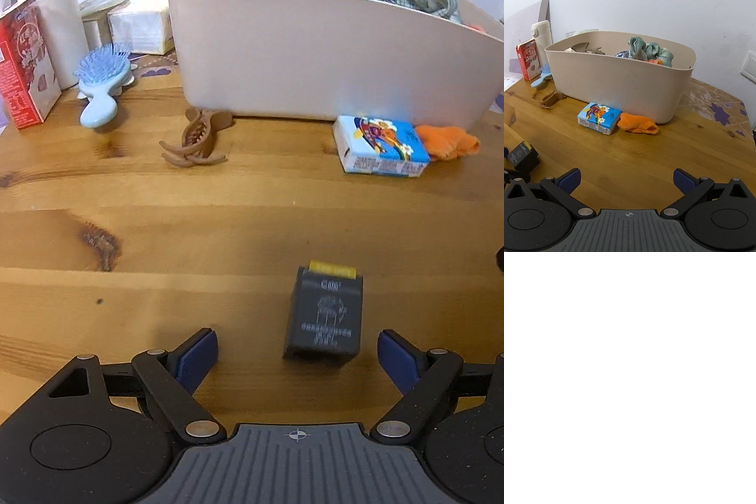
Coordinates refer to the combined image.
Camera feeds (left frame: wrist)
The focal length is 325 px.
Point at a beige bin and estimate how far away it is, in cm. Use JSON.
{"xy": [321, 56], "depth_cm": 18.7}
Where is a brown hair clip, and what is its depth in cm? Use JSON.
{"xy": [195, 141], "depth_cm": 21.8}
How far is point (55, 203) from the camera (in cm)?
19.1
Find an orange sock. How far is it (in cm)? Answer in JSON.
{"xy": [451, 143], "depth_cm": 23.6}
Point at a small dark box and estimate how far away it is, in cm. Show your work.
Location: (323, 316)
Edges: (321, 358), (329, 264)
Size in the image = √((329 − 321)² + (358 − 264)²) = 94 px
Physical size ≈ 4.5 cm
Distance from the camera = focal length × physical size ÷ size in the image = 325 × 4.5 ÷ 94 = 15.6 cm
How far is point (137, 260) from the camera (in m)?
0.180
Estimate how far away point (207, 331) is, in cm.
13.5
